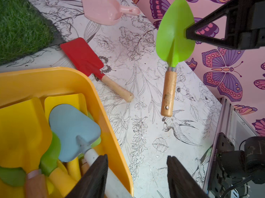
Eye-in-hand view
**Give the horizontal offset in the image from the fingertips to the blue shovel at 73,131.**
Laterally, the blue shovel at 73,131 lies away from the gripper tips by 11 cm to the left.

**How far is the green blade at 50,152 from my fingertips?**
From the end effector fingertips to the green blade at 50,152 it is 15 cm.

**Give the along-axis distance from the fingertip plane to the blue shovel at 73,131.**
The axial distance from the jaws to the blue shovel at 73,131 is 9 cm.

